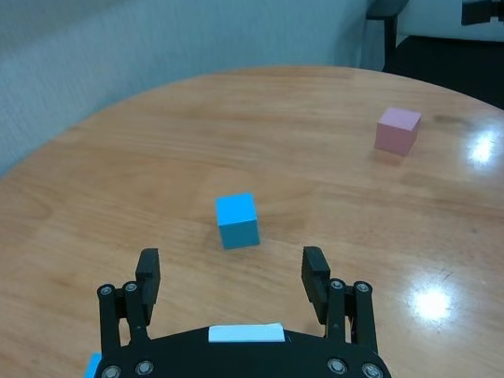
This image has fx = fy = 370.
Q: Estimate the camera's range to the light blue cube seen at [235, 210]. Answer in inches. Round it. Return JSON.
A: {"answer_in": 11}
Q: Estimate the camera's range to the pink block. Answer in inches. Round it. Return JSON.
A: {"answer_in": 13}
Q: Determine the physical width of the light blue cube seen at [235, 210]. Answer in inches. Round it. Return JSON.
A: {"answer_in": 1}
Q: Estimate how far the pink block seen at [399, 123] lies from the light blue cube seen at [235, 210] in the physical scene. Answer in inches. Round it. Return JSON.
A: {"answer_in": 7}
